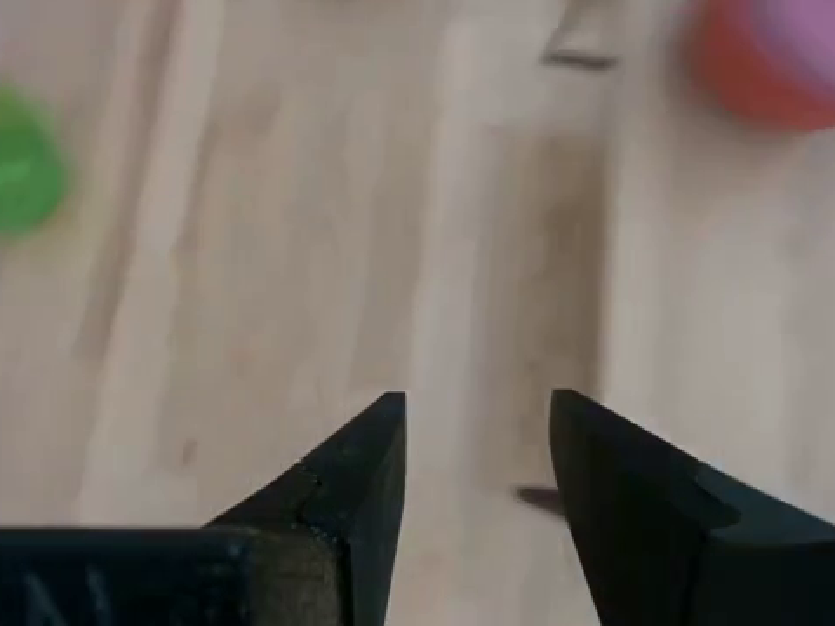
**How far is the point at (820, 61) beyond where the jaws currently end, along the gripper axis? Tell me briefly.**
21.4 centimeters from the fingertips.

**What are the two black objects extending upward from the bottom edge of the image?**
The fingers of a gripper

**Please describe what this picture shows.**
A black two-fingered gripper is positioned above a pale wooden surface, with a blurry rounded green object at the left and a blurry red and pink object in the upper right corner.

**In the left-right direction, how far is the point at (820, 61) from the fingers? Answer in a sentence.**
It comes to 19.1 centimeters to the right.

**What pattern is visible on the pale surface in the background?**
Streaked, striped wood grain

